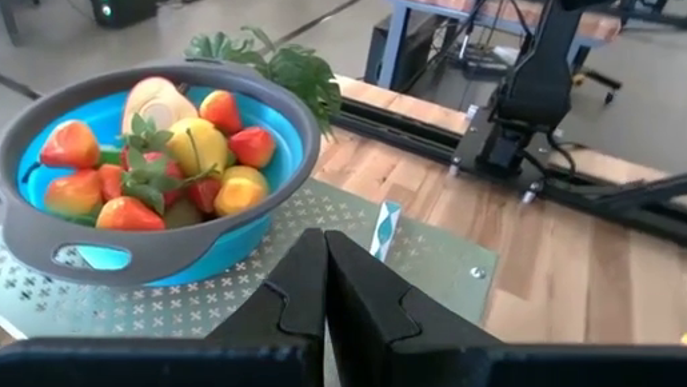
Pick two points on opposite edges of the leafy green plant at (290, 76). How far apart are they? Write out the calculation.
Actual span ≈ 15.1 cm
Edges: (215, 33), (340, 104)
Span in pixels = √((340 - 215)² + (104 - 33)²) = 144 px
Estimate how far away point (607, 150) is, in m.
2.271
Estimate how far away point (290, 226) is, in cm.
33.0
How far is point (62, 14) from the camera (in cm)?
363.1
